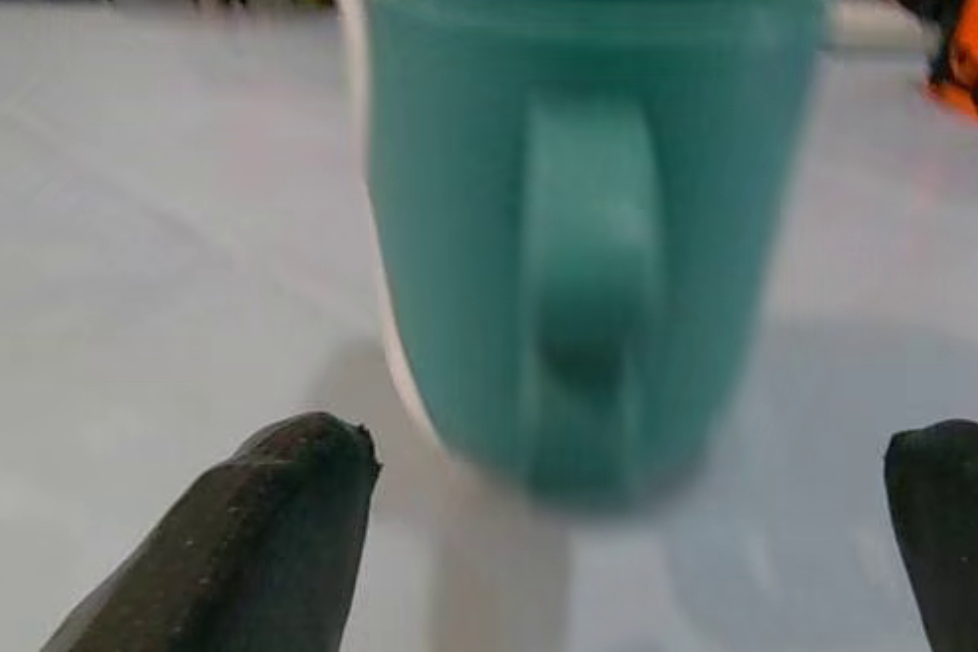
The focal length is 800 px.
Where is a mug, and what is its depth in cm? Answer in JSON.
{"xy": [583, 119], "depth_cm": 10.7}
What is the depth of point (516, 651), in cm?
14.1
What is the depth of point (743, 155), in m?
0.119
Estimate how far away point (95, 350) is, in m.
0.207
